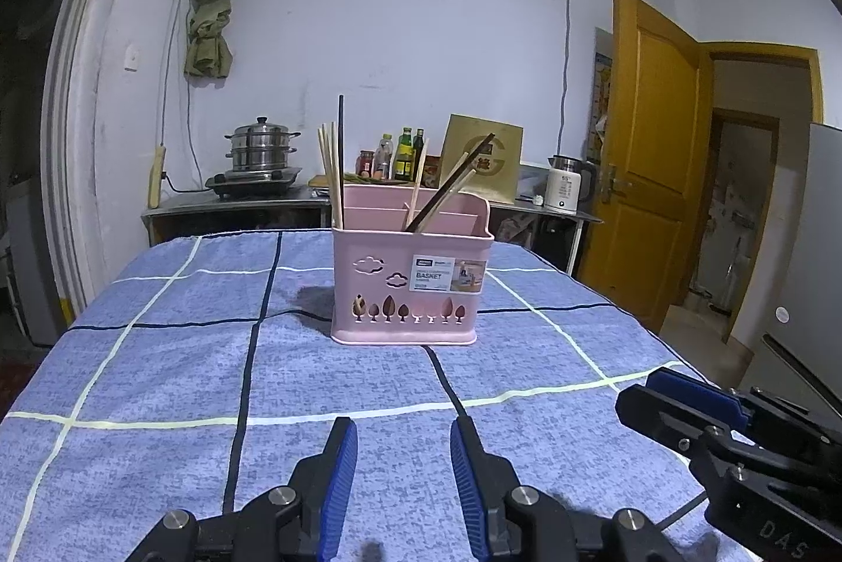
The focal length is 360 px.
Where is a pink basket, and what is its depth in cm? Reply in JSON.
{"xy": [402, 287], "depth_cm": 32.8}
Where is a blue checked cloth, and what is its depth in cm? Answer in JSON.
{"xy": [125, 427], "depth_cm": 20.4}
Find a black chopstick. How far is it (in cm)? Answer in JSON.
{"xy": [454, 178], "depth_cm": 27.8}
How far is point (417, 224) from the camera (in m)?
0.30
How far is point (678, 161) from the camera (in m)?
1.32
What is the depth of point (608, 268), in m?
1.55
